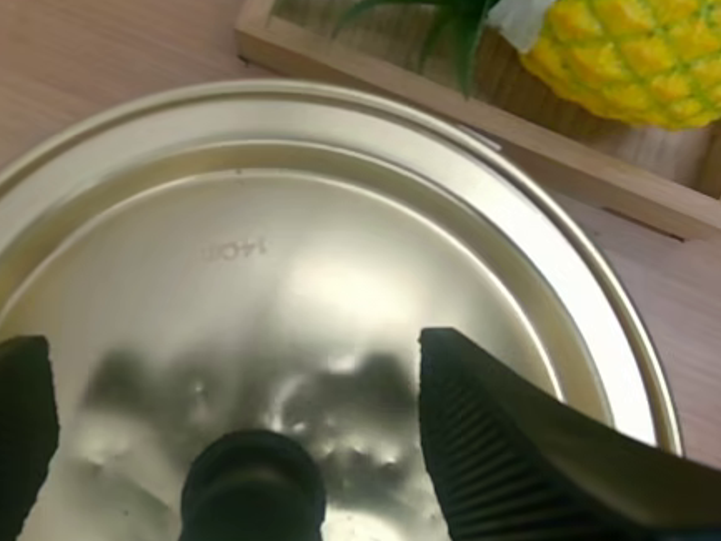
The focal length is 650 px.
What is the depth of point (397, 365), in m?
0.136
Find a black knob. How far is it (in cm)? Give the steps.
Position in the image: (252, 515)
Opposite edges: (182, 521), (323, 521)
Size in the image = 323 − 182 = 141 px
Real size ≈ 2.4 cm
Distance = focal length × real size / size in the image = 650 × 2.4 / 141 = 11.1 cm
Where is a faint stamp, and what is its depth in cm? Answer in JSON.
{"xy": [232, 252], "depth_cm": 13.8}
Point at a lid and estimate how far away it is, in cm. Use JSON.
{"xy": [268, 315], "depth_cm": 13.6}
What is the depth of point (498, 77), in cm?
20.9
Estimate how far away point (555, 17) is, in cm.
16.5
